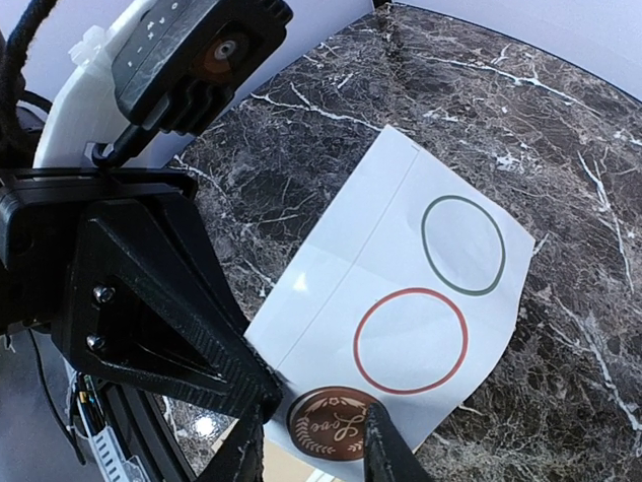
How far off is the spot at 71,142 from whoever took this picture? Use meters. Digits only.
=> 0.091
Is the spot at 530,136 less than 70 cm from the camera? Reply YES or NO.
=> YES.
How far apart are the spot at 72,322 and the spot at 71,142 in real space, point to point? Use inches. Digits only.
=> 2.3
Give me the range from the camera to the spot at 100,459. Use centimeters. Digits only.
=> 29.8
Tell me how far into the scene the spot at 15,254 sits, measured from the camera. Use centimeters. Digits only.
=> 6.8
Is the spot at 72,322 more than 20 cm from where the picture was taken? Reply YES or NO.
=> NO.
